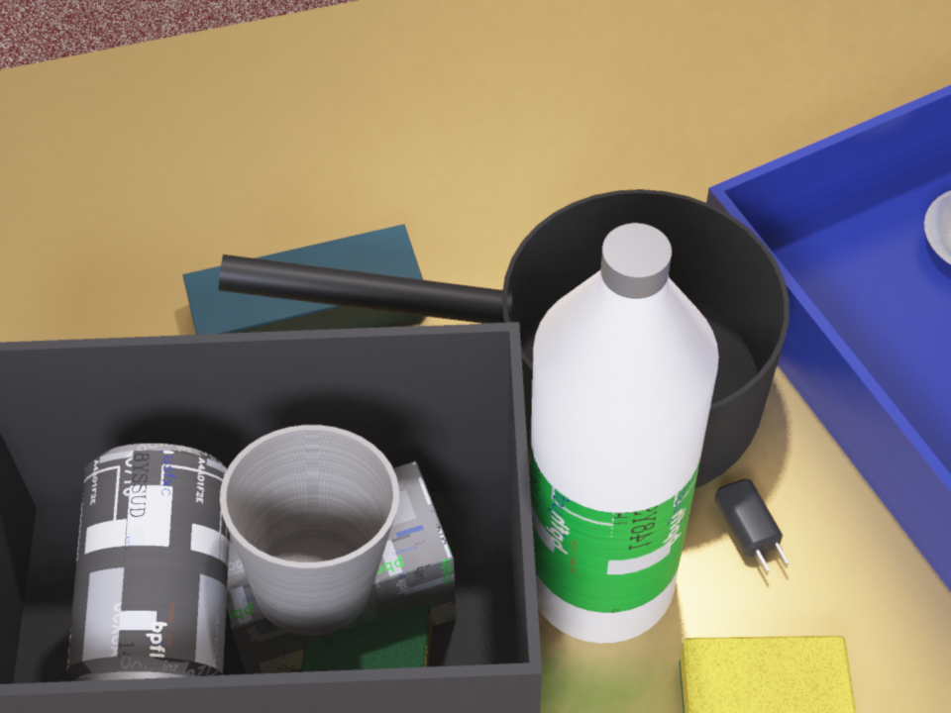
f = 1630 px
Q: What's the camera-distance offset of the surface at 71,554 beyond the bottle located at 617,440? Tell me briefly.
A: Around 218 mm, I think.
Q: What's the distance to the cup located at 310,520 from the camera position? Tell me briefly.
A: I'd estimate 878 mm.
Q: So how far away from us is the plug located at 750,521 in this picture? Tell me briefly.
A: I'd estimate 966 mm.
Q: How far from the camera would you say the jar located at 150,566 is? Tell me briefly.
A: 814 mm or so.
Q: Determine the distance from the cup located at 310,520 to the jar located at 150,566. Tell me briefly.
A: I'd say 99 mm.
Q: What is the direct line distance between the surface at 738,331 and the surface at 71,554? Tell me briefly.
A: About 443 mm apart.
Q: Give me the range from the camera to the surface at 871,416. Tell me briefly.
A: Somewhere near 960 mm.
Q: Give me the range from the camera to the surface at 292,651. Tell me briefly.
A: I'd estimate 910 mm.
